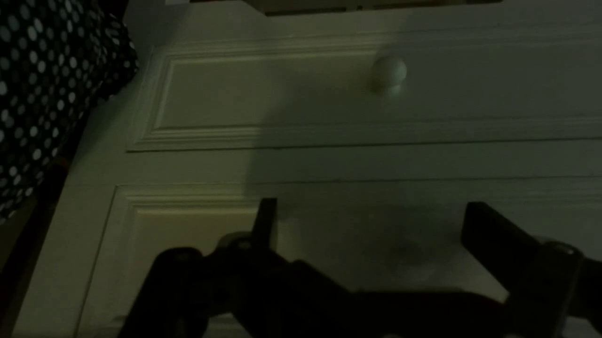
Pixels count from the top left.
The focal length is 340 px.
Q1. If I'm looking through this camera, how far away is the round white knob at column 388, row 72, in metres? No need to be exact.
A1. 0.19 m

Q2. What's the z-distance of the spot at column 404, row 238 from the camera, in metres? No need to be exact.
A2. 0.16 m

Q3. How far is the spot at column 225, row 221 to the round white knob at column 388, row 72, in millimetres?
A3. 119 mm

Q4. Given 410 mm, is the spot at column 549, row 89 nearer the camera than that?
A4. yes

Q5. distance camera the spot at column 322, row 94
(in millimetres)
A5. 200 mm

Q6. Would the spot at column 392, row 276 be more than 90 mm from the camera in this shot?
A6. yes

